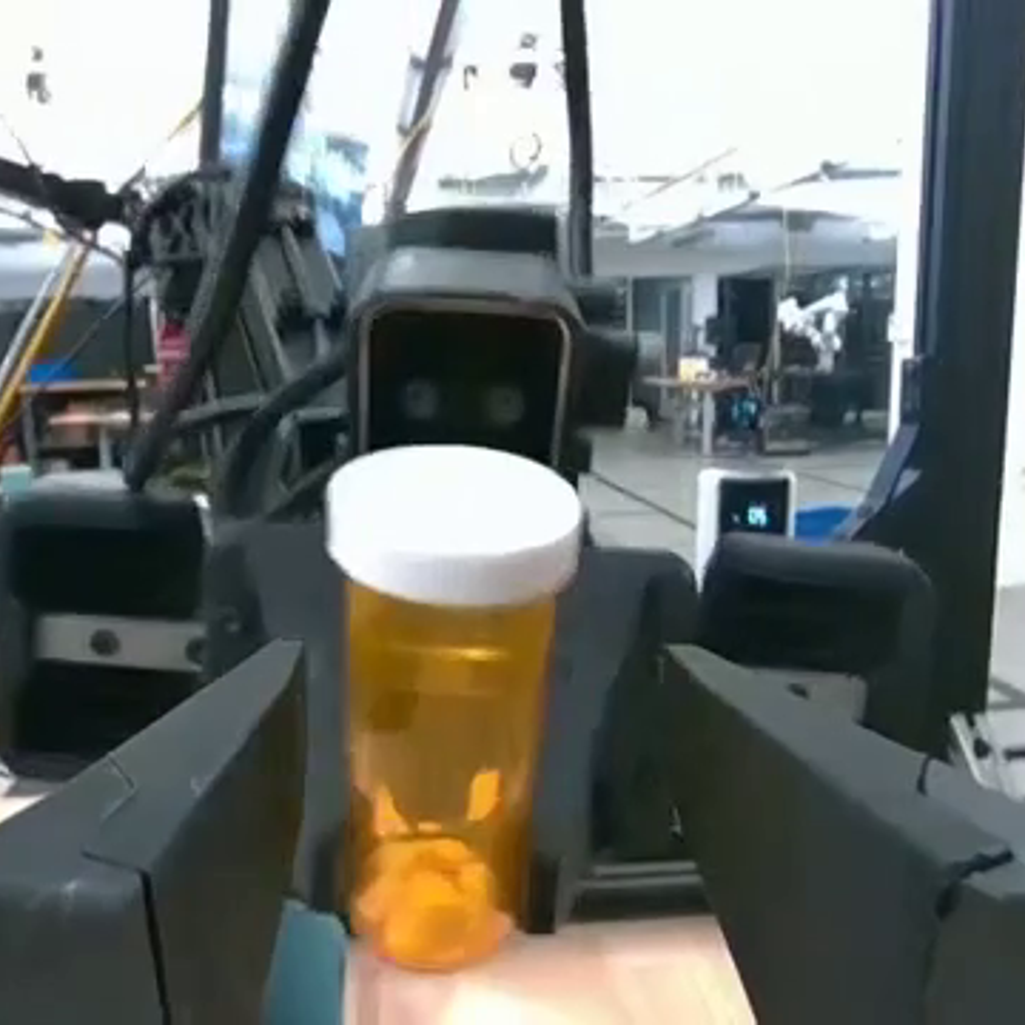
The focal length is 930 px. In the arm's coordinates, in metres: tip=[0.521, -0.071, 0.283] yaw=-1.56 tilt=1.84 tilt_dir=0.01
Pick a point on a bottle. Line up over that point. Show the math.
Bottle: at (448, 713)
Where the gripper would land: (489, 683)
Gap right in the picture ≈ -0.005 m
Gap up in the picture ≈ -0.001 m
Picture right, in the arm's axes = (cos(yaw), sin(yaw)) = (cos(-1.56), sin(-1.56)) = (0.011, -1.000)
Picture up, in the arm's axes = (-sin(yaw), cos(yaw)) = (1.000, 0.011)
Move = gap right * picture right + gap up * picture up = -0.005 * (0.011, -1.000) + (-0.001) * (1.000, 0.011) = (-0.001, 0.005) m
Goal = tip + move = (0.521, -0.071) + (-0.001, 0.005) = (0.520, -0.066) m
Length of the move = sqrt((-0.001)^2 + 0.005^2) = 0.005 m
Already lined up (within 0.02 m)? 0.005 < 0.02, so yes
